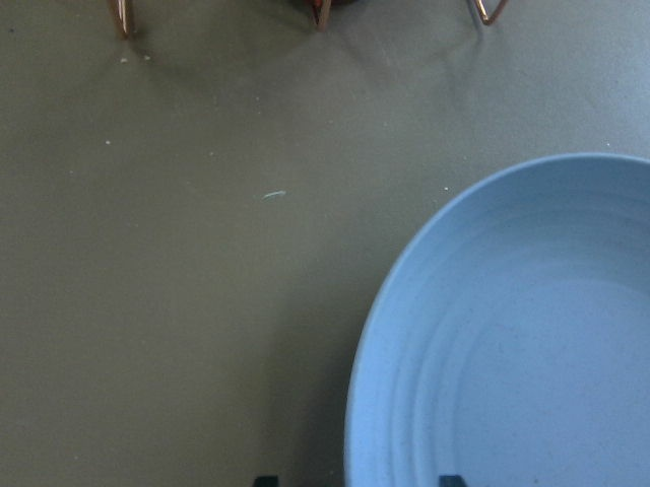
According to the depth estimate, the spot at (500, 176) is 17.9 cm from the camera.
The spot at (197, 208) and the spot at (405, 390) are 10.6 cm apart.
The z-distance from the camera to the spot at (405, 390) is 16.9 cm.
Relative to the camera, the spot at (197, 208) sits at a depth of 19.0 cm.
